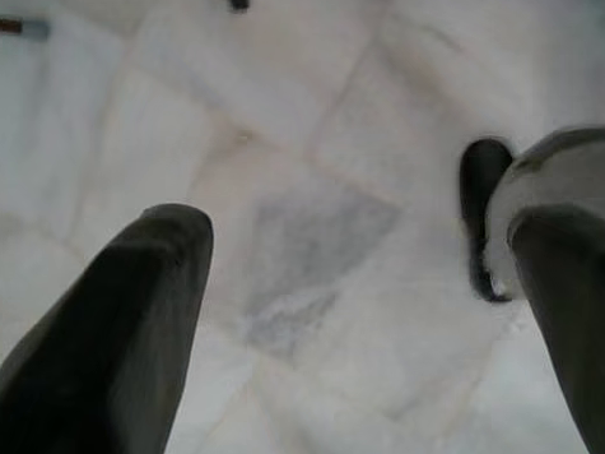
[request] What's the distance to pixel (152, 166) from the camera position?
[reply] 0.672 m
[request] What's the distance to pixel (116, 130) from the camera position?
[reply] 0.675 m
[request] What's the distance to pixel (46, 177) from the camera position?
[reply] 0.709 m
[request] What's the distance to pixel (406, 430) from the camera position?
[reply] 0.651 m
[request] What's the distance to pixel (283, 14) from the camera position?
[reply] 0.610 m
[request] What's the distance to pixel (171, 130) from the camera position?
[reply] 0.659 m
